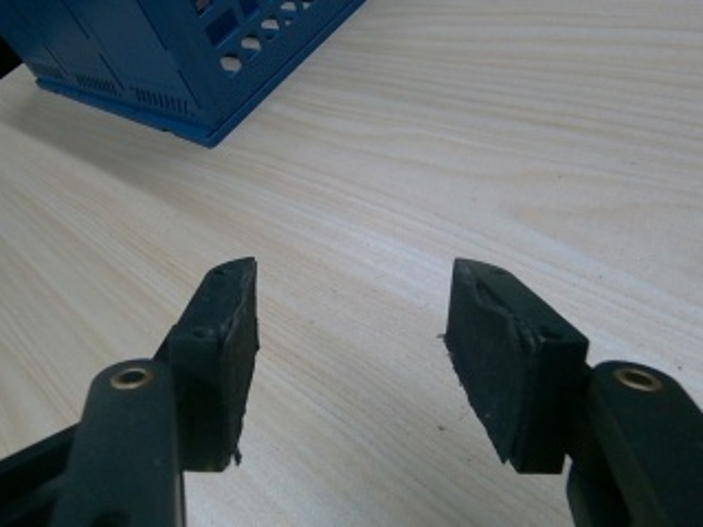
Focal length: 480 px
Query: Work out how far the spot at x=673, y=312 is from the camera's viewpoint.
Result: approx. 152 millimetres
Query: how much farther is the spot at x=578, y=143 compared to the spot at x=572, y=444
Result: approx. 128 millimetres
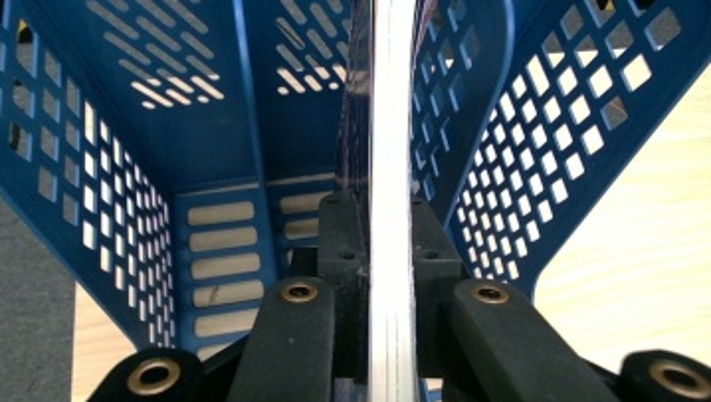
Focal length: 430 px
Query: Work out how far the spot at x=28, y=329 is from the camera's viewpoint.
Result: approx. 872 millimetres
Query: how much farther is the spot at x=490, y=216 compared to the spot at x=682, y=70
Result: approx. 159 millimetres
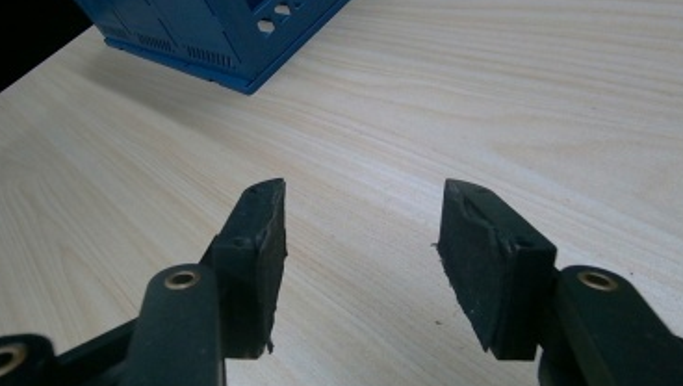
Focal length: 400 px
Query: Work out how far the spot at x=520, y=151 is from the camera's viewpoint.
Result: approx. 187 millimetres
Query: how much farther is the spot at x=464, y=353 compared to the spot at x=162, y=338
Result: approx. 87 millimetres
